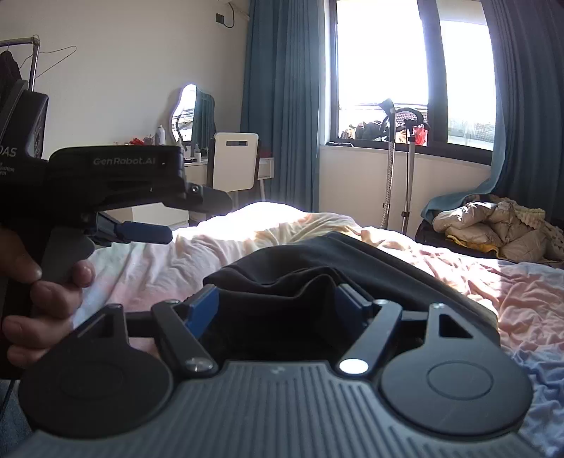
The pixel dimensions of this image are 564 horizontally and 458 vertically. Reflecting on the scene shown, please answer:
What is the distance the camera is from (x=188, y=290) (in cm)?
34.9

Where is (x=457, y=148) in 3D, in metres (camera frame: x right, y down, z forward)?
(1.185, -0.511, 1.373)

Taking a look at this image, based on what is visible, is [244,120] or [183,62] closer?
[183,62]

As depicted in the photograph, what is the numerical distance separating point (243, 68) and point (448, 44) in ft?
5.437

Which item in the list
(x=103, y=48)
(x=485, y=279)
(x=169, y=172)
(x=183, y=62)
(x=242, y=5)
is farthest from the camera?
(x=242, y=5)

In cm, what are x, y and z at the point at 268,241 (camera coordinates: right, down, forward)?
(-1.8, 3.1, 55.6)

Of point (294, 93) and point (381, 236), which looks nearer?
point (381, 236)

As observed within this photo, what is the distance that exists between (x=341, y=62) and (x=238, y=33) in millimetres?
895

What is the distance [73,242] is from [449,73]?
2052 millimetres

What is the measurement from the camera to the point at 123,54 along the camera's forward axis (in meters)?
1.133

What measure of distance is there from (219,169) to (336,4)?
1.768 m

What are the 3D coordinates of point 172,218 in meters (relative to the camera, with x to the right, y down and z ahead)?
(-0.536, -0.041, 1.277)

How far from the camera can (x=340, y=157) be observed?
177.6 centimetres

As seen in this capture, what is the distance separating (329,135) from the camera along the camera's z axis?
1.917 metres

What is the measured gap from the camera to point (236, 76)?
75.29 inches

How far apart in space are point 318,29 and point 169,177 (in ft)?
6.737

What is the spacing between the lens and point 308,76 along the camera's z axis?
1.677 meters

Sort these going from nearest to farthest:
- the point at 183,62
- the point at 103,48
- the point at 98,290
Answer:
the point at 98,290, the point at 103,48, the point at 183,62

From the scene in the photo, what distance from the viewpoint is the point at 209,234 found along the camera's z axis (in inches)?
21.10

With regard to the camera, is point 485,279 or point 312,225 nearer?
point 485,279

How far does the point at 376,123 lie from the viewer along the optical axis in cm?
179.9

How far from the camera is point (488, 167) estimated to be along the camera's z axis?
48.09 inches

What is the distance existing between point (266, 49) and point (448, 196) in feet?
5.706
